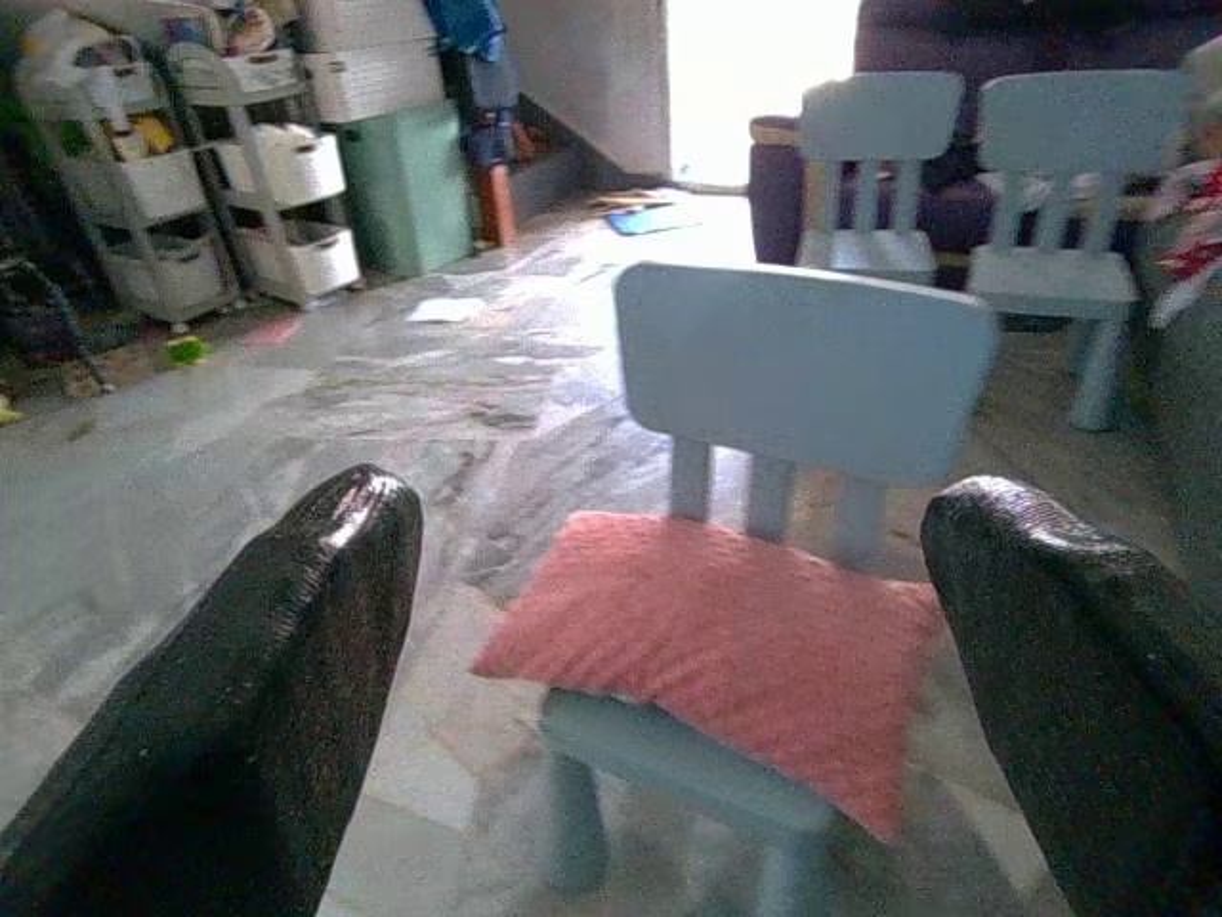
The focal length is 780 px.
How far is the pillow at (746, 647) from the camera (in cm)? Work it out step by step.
Real size ≈ 38.2 cm
Endpoints: (542, 565), (910, 713)
Size in the image = √((910 − 542)² + (713 − 565)²) = 397 px
Distance from the camera = focal length × real size / size in the image = 780 × 38.2 / 397 = 75.1 cm
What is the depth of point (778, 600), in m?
0.716
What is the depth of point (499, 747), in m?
1.038
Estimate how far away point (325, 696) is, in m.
0.071
